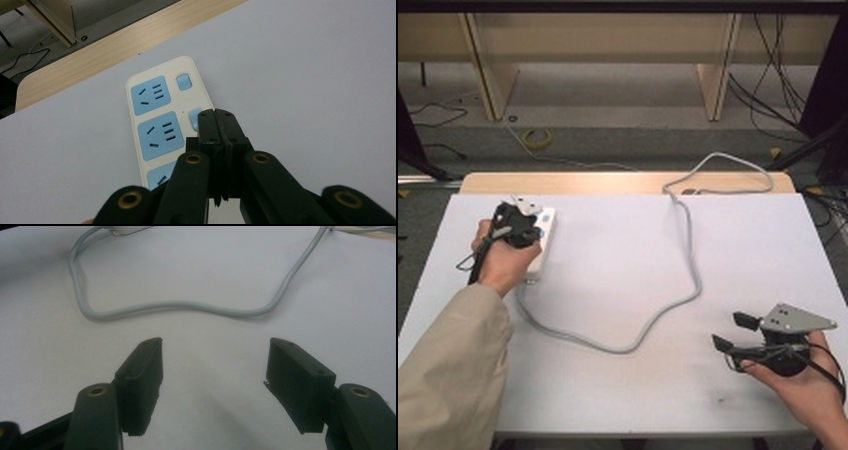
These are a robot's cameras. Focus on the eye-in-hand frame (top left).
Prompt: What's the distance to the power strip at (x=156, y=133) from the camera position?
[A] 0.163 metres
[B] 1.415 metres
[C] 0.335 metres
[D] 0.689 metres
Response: [A]

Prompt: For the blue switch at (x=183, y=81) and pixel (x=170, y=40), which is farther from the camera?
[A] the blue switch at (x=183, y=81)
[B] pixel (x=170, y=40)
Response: [B]

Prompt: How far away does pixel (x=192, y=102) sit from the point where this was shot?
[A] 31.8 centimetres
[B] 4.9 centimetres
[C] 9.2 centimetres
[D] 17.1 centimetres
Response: [D]

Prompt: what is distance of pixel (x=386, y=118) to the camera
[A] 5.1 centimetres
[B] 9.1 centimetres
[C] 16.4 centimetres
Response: [C]

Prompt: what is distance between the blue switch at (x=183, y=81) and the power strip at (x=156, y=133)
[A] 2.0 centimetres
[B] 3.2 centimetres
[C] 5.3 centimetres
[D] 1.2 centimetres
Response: [C]

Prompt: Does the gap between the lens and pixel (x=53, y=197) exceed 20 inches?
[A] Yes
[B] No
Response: [B]

